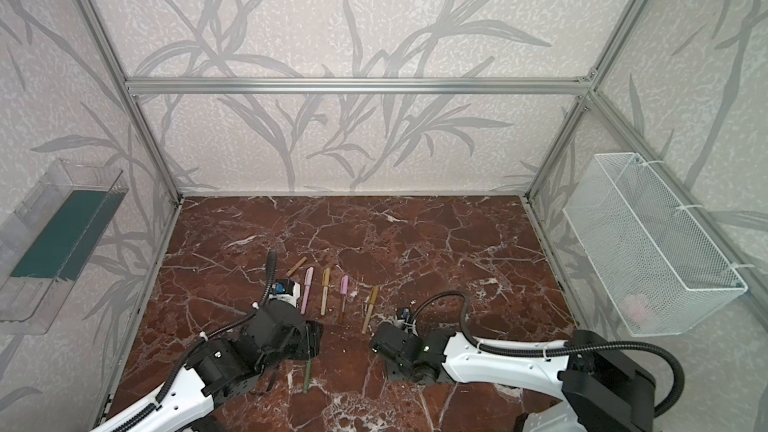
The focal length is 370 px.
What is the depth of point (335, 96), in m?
1.02
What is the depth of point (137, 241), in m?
1.07
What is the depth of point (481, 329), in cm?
94.8
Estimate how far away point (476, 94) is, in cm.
101.9
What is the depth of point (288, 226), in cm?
116.0
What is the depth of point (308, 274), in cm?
103.4
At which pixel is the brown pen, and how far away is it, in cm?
(301, 261), 106.8 cm
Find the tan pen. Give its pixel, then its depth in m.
(326, 272), 1.038 m
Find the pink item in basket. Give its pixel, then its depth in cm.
(633, 307), 74.8 cm
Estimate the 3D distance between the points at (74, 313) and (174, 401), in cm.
49.1
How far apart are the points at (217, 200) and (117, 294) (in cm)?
41.0
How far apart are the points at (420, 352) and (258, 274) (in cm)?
56.1
